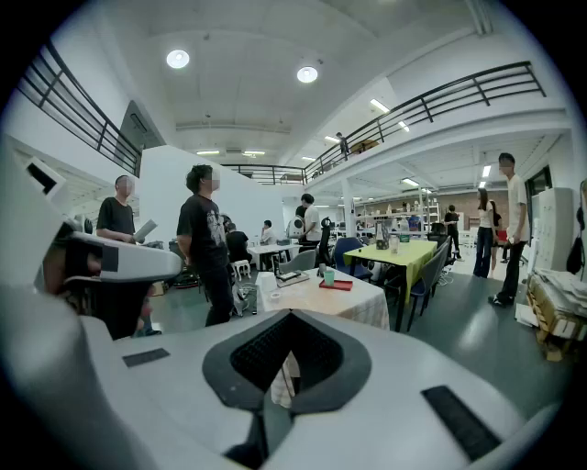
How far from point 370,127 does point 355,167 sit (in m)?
1.310

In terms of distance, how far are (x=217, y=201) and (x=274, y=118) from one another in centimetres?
404.3

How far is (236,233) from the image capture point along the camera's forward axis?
2.602m

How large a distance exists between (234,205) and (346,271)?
2.881m

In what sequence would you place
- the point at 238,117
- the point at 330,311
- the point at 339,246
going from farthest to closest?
1. the point at 238,117
2. the point at 339,246
3. the point at 330,311

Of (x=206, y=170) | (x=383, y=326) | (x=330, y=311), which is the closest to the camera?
(x=330, y=311)

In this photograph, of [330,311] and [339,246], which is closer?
[330,311]

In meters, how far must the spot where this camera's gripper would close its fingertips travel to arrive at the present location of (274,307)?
0.612

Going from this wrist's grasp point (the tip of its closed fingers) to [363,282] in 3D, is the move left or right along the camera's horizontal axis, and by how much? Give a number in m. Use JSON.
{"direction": "right", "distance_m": 0.450}

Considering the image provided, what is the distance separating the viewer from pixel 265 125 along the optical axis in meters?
4.524

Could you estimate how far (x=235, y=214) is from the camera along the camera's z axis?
10.502 ft

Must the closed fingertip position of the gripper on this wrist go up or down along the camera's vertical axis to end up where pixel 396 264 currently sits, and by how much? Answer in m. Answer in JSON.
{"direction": "down", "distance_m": 0.124}

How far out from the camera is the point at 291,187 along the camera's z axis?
18.559 feet

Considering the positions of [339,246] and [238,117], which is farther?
[238,117]

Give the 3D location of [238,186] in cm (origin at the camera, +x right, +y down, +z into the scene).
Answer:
(-136.7, -131.1, 321.2)

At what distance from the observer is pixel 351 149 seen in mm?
3677

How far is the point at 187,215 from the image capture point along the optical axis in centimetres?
81.2

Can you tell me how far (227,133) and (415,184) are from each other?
23.910 feet

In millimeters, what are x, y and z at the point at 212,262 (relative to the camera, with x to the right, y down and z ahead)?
(-588, 175, 924)

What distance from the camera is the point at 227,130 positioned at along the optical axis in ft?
14.197

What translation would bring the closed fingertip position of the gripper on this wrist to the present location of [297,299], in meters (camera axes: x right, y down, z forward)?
(0.034, 0.268, 0.592)

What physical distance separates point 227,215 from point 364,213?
3705 millimetres

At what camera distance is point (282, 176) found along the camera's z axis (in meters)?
5.486

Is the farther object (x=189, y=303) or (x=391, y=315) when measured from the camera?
(x=189, y=303)

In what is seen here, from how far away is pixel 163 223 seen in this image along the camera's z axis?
6.599 ft

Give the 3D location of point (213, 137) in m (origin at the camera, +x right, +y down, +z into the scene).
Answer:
(-3.268, -4.201, 4.478)

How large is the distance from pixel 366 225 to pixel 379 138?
97.77 inches
